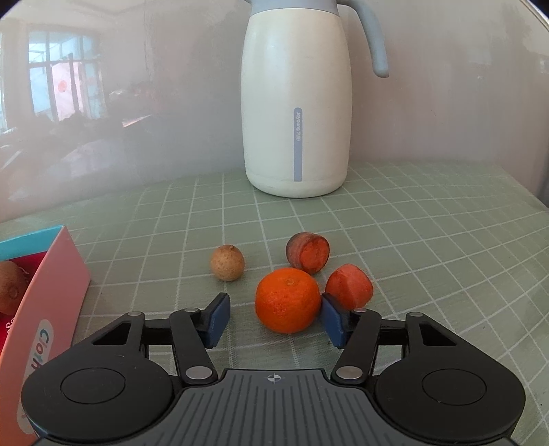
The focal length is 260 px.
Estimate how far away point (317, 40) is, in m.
0.194
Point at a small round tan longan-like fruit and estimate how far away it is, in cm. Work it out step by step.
Position in the image: (227, 262)
Opposite edges: (221, 245), (233, 281)
Size in the image = √((233 − 221)² + (281 − 245)²) = 38 px
Physical size ≈ 2.7 cm
Distance = focal length × physical size / size in the image = 260 × 2.7 / 38 = 18.5 cm
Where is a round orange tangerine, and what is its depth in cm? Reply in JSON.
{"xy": [287, 300], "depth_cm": 13.0}
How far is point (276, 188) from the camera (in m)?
0.282
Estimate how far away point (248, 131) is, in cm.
26.8
